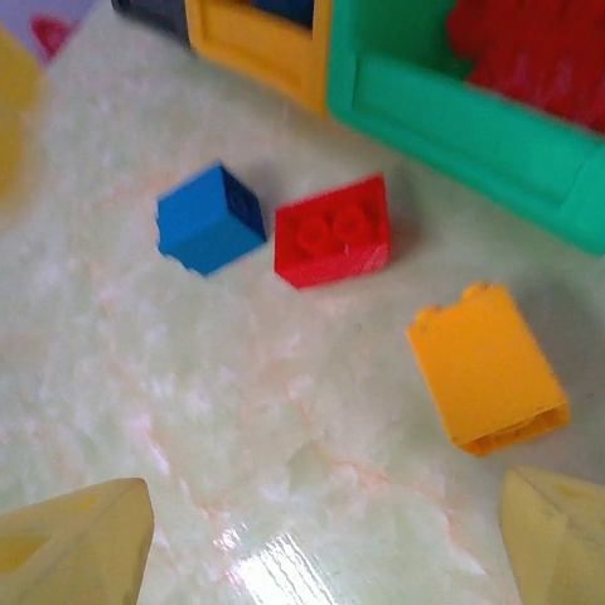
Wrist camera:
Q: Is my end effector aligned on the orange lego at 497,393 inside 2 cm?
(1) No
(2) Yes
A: 1
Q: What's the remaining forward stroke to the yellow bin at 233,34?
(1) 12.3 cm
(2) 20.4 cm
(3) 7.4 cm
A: 2
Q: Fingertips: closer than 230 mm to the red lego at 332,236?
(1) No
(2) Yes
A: 2
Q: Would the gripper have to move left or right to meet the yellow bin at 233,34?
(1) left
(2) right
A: 1
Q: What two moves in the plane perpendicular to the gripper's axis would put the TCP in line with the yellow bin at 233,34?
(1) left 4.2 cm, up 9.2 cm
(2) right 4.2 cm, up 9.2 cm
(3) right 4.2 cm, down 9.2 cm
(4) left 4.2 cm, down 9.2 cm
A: 1
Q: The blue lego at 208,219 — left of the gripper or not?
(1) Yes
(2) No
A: 1
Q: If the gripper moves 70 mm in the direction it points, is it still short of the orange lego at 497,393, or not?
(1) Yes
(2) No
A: 2
